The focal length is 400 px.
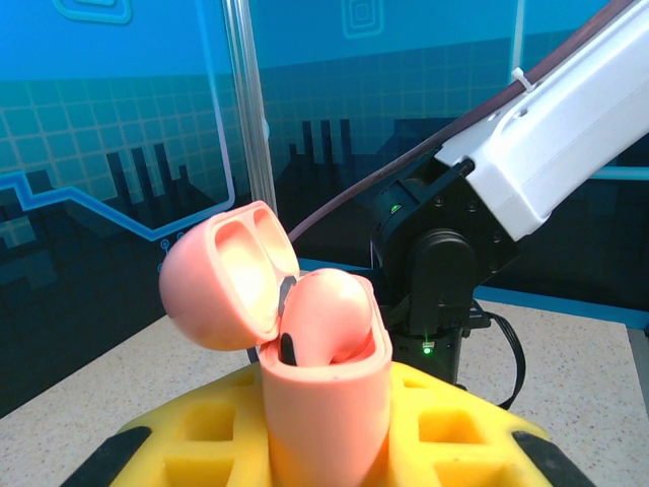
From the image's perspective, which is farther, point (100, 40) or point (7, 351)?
point (100, 40)

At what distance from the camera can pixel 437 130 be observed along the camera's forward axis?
2.196 ft

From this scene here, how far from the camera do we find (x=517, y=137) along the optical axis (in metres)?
0.191

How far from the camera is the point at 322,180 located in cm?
81.9

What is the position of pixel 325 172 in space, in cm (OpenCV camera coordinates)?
(0.1, -14.3, 81.0)

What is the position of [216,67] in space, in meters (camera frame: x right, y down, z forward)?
(-0.208, -0.339, 0.758)

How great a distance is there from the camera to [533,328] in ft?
1.897

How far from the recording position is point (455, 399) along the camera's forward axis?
0.071m

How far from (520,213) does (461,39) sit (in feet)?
1.694

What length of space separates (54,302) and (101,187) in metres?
0.180

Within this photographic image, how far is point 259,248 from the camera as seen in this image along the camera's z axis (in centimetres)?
7.8

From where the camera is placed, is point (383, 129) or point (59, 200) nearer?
point (59, 200)

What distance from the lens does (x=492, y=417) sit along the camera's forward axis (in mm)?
65

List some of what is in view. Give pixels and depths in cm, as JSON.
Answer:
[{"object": "open pink case", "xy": [327, 421], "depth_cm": 5.5}]

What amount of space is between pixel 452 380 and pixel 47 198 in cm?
55.8

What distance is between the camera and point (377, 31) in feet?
2.166

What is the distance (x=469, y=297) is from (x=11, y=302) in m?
0.569

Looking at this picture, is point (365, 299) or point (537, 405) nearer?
point (365, 299)
